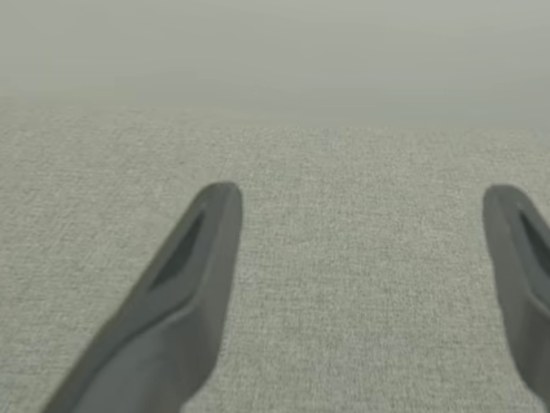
(1) Tell me how far into the scene the spot at x=390, y=260 sits, measured from the camera.
Solution: 0.292 meters
(2) Calculate the distance from the spot at x=280, y=379 to the spot at x=544, y=23.
Solution: 0.570 meters
(3) Kindly provide the distance between the spot at x=390, y=260 and the spot at x=427, y=361.
Solution: 0.061 meters
(4) Which one is deeper in the image, the spot at x=544, y=23 or the spot at x=131, y=124?
Solution: the spot at x=544, y=23
